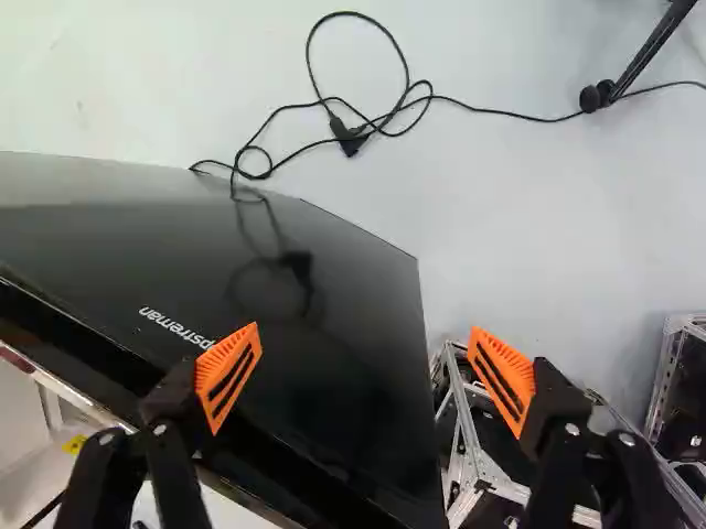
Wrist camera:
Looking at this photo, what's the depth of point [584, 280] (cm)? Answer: approx. 84.2 cm
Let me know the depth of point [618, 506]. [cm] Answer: approx. 8.6 cm
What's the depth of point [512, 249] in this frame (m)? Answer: approx. 0.852 m
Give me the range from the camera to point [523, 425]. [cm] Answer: approx. 11.9 cm
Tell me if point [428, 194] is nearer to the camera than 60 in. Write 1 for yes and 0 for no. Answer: 1
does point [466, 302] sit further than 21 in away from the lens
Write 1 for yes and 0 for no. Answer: 1
